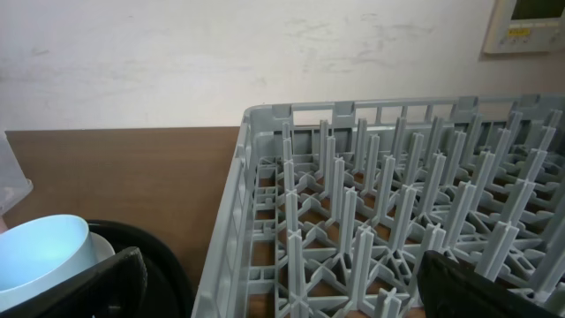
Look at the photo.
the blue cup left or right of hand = Left.
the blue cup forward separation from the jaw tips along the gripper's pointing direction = 11.1 centimeters.
